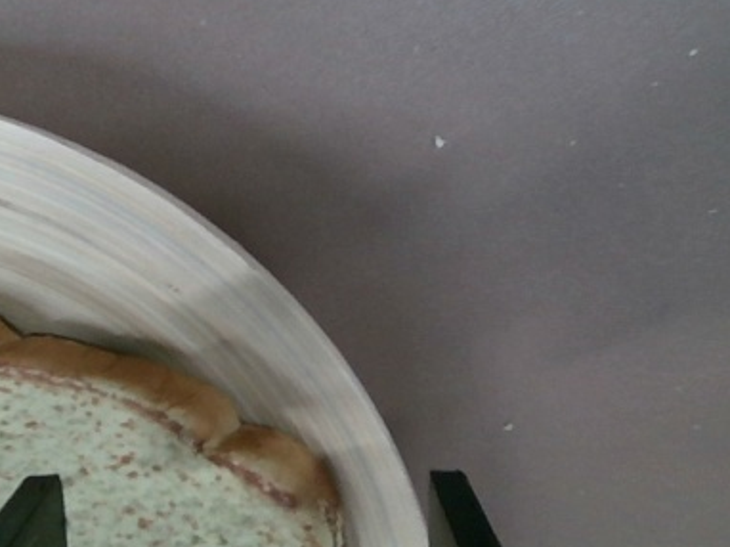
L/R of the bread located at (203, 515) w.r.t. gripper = left
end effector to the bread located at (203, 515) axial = 1.1 centimetres
